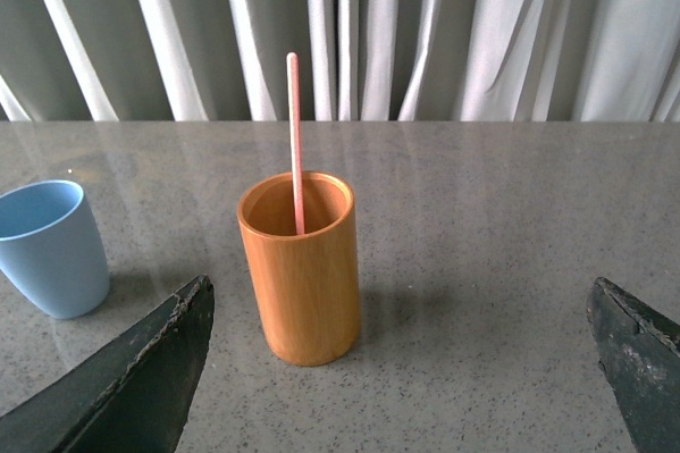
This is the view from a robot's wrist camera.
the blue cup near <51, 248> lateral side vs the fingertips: Left.
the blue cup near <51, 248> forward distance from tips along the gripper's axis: 20cm.
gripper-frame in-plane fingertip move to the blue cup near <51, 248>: Left 25cm, down 14cm.
